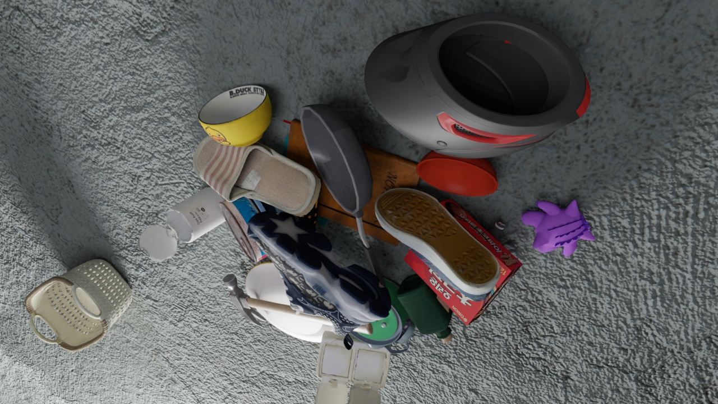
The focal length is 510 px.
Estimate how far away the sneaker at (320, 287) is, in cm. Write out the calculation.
Edges: (252, 216), (381, 320)
True size across the line of sight ≈ 27.2 cm
Apparent size = √((381 - 252)² + (320 - 216)²) = 166 px
Depth = focal length · true size / apparent size = 510 · 27.2 / 166 = 83.6 cm
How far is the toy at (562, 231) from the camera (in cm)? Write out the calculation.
Edges: (523, 223), (588, 223)
True size across the line of sight ≈ 9.6 cm
Apparent size = 588 - 523 = 65 px
Depth = focal length · true size / apparent size = 510 · 9.6 / 65 = 75.3 cm
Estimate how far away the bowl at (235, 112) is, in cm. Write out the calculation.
Edges: (198, 116), (271, 116)
True size across the line of sight ≈ 12.1 cm
Apparent size = 271 - 198 = 73 px
Depth = focal length · true size / apparent size = 510 · 12.1 / 73 = 84.5 cm
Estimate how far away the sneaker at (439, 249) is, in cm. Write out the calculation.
Edges: (384, 192), (496, 285)
True size across the line of sight ≈ 22.4 cm
Apparent size = √((496 - 384)² + (285 - 192)²) = 146 px
Depth = focal length · true size / apparent size = 510 · 22.4 / 146 = 78.2 cm
